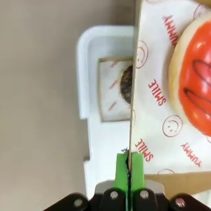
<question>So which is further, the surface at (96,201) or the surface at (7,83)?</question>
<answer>Of the surface at (96,201) and the surface at (7,83), the more distant from the viewpoint is the surface at (7,83).</answer>
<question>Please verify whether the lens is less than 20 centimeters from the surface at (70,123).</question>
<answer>no</answer>
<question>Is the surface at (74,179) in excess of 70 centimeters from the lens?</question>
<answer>no</answer>
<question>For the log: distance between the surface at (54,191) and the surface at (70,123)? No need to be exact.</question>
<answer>Going straight from the surface at (54,191) to the surface at (70,123) covers 18 centimeters.</answer>
